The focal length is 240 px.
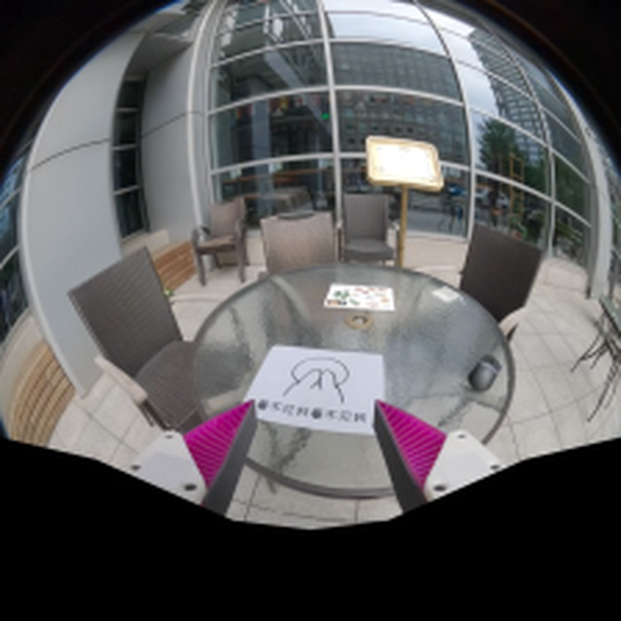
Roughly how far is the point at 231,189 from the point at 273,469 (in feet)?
12.37

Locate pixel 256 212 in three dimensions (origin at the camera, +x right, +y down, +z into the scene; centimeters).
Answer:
(-80.9, -144.6, 333.5)

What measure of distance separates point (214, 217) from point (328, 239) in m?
2.06

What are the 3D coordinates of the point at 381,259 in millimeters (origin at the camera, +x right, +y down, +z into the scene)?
(696, -501, 2308)

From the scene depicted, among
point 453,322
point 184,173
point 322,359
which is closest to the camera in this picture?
point 322,359

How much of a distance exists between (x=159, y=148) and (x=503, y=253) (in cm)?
415.0

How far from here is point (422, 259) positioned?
2811 mm

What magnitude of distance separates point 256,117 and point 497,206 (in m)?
3.69

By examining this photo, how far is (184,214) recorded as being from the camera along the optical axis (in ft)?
9.47

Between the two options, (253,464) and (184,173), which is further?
(184,173)

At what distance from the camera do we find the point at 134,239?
2869 millimetres

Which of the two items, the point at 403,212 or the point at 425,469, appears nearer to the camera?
the point at 425,469

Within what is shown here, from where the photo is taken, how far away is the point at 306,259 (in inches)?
65.25

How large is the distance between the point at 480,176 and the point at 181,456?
149.07 inches

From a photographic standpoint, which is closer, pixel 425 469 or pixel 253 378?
pixel 425 469

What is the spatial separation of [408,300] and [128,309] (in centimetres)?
122.0

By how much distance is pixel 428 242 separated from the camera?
9.517 ft

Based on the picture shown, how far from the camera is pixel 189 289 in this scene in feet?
9.33

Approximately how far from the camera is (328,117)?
2379 millimetres

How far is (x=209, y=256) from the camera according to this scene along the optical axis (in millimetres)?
3253

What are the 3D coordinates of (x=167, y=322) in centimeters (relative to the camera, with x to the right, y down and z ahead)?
(-76.7, 7.1, 113.7)

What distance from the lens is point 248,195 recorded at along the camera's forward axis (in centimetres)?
323.6

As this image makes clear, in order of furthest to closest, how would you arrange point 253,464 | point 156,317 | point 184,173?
point 184,173
point 156,317
point 253,464
